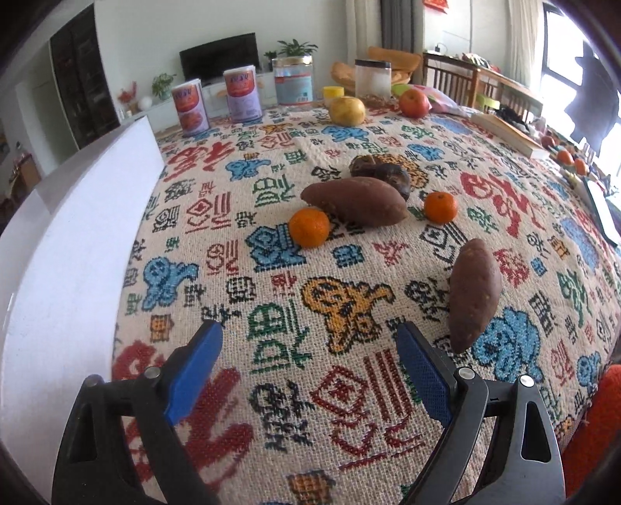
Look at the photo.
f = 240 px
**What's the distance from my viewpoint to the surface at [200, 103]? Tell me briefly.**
Estimated at 0.378 m.

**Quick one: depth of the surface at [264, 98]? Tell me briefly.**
Maybe 2.216 m.

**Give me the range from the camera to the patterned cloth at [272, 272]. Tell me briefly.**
Close to 0.176 m.

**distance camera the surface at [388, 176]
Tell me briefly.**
Estimated at 0.209 m.

